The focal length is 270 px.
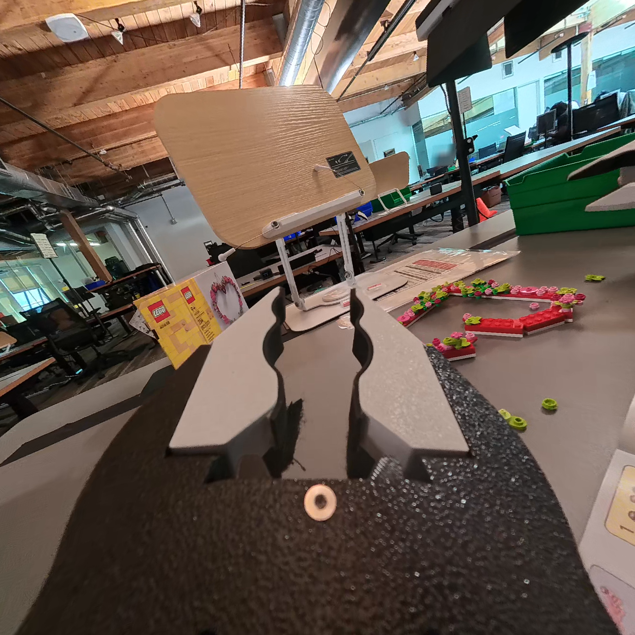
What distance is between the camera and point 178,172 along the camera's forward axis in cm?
36.2

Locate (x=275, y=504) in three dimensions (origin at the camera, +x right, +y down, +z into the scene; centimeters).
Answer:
(-0.8, 3.5, 4.9)

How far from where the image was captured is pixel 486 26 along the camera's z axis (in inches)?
15.92

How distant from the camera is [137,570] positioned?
42 millimetres

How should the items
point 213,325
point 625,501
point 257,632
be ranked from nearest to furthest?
point 257,632, point 625,501, point 213,325

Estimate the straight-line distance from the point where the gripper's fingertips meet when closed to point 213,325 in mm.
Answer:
271

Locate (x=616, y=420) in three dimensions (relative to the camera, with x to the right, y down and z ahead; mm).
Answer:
(173, 60, 154)

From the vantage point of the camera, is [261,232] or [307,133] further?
[307,133]

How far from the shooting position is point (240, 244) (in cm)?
38.1

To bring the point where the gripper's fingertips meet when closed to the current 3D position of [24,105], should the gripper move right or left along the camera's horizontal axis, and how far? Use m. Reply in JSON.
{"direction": "left", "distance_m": 3.442}

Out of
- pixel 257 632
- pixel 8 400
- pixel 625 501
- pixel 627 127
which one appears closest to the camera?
pixel 257 632

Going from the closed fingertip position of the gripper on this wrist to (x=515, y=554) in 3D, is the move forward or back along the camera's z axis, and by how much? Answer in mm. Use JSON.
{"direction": "back", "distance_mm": 108}

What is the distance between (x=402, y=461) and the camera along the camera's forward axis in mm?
64

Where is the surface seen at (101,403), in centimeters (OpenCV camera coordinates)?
(-36.1, 14.5, 44.5)

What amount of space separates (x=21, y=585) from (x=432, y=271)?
573 millimetres

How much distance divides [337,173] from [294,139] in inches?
3.59

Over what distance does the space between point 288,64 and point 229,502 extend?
4.61 metres

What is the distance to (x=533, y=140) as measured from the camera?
4.65 meters

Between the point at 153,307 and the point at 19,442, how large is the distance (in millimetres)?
379

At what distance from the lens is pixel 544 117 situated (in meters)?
4.22

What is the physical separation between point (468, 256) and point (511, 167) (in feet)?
7.23

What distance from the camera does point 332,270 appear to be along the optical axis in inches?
73.09

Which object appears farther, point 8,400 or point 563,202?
point 8,400

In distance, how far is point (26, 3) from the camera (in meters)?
2.14

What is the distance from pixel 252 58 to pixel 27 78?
8.639 feet

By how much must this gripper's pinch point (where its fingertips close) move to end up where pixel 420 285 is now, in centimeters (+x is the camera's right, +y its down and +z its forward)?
(17.0, -3.8, 28.8)

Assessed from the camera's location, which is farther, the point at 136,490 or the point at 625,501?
the point at 625,501
